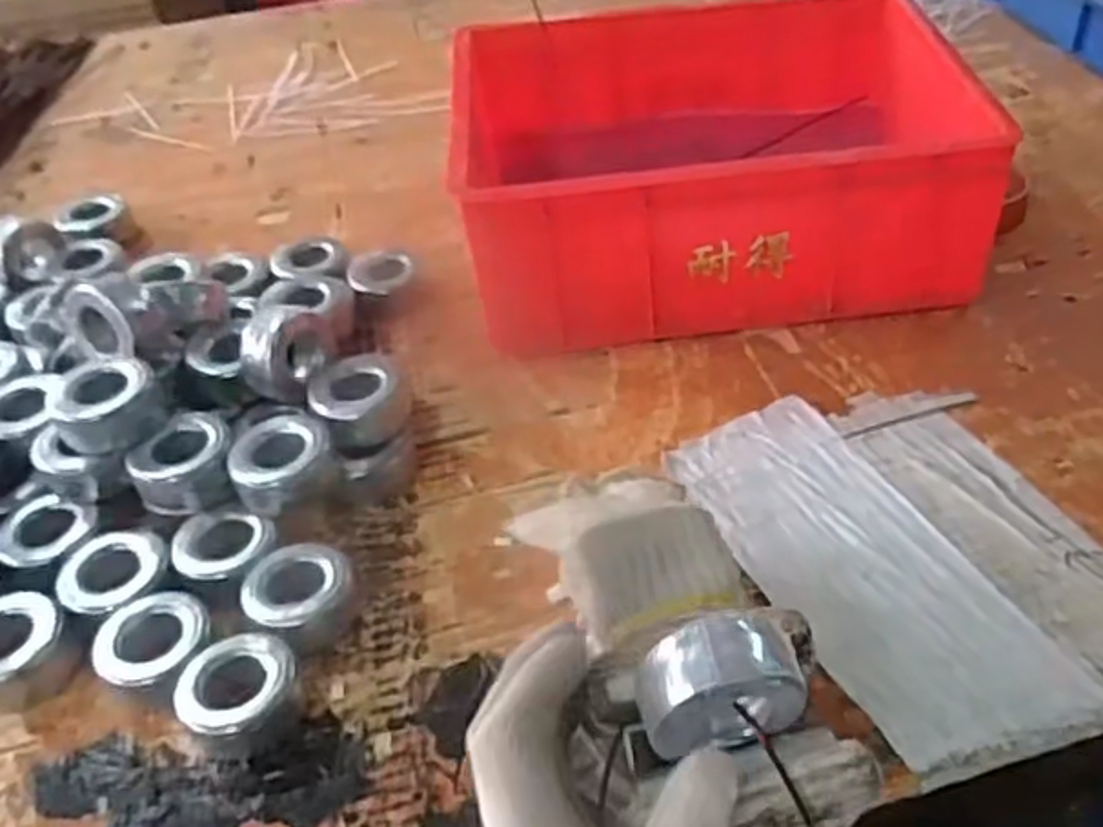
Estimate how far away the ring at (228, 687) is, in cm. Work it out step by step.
Opposite edges: (172, 694), (300, 694)
True span ≈ 7.1 cm
Apparent span = 300 - 172 = 128 px
Focal length ≈ 1010 px
Distance = focal length * true span / apparent span = 1010 * 7.1 / 128 = 56.0 cm
